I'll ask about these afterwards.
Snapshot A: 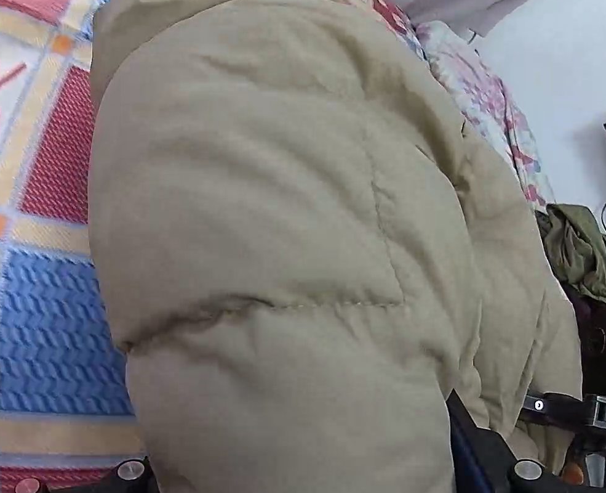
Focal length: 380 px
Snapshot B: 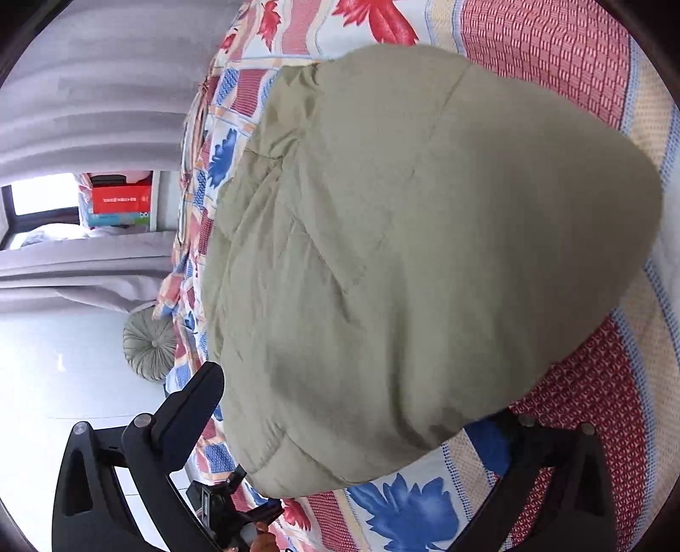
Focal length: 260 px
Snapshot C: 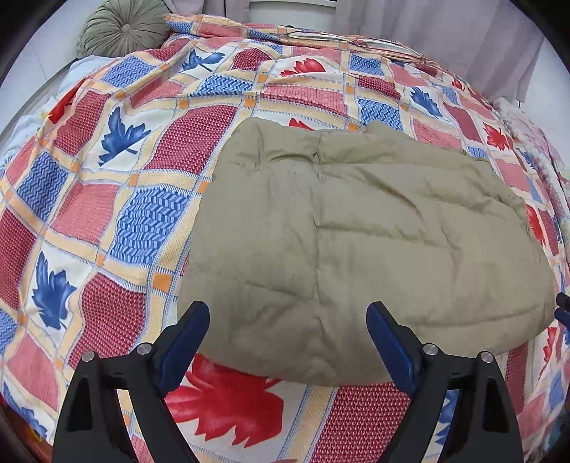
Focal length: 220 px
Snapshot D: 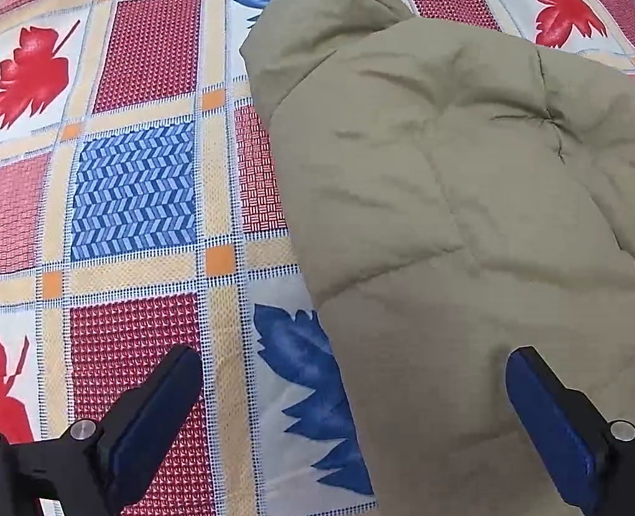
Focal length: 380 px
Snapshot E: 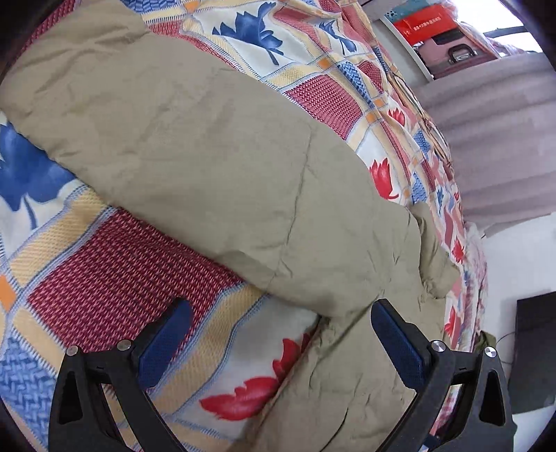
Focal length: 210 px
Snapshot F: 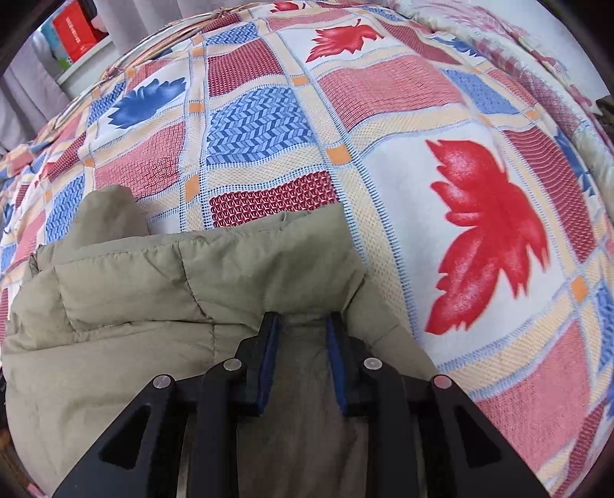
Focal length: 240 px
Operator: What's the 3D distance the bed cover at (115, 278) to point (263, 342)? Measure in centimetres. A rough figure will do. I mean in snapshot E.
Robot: I get 11 cm.
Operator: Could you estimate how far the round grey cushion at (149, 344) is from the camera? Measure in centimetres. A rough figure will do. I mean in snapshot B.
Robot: Looks like 97 cm.
